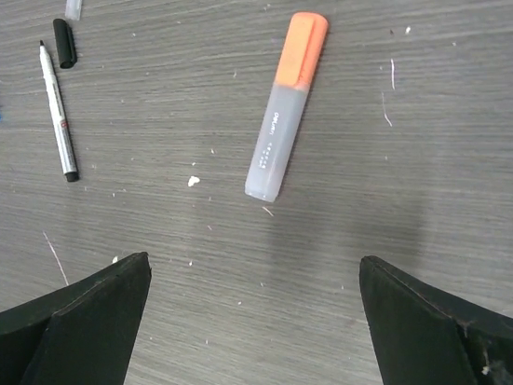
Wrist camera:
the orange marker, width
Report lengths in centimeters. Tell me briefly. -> Just about 2.3 cm.
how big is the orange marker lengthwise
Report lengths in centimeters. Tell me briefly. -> Approximately 11.5 cm.
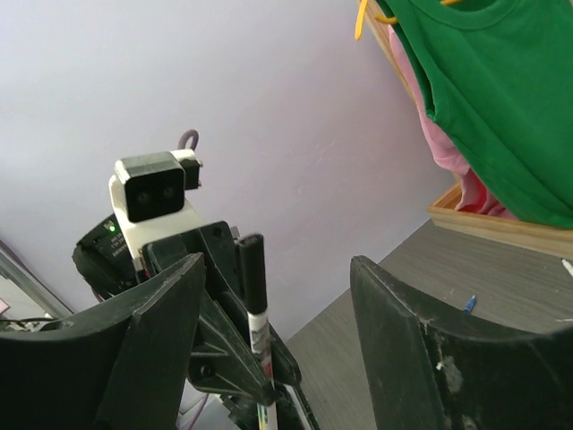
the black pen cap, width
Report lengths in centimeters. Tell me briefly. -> Just about 1.3 cm.
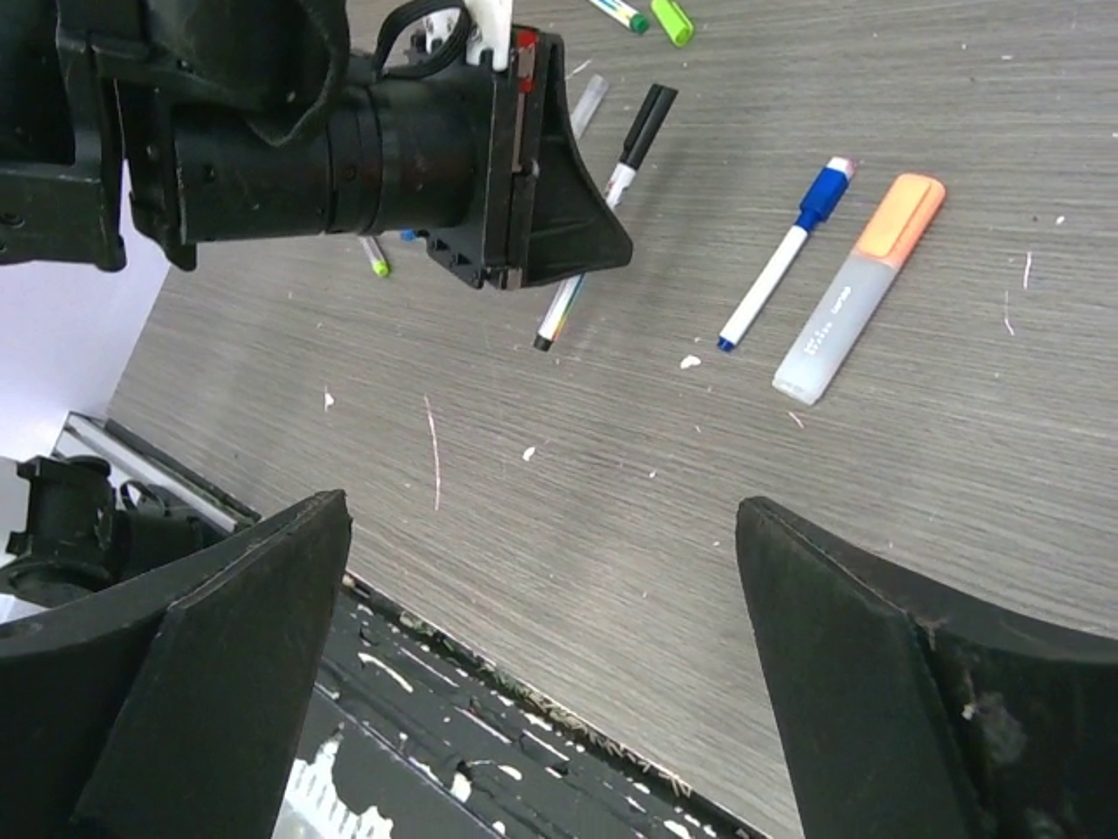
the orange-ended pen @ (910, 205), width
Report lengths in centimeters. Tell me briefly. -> Just about 2.3 cm.
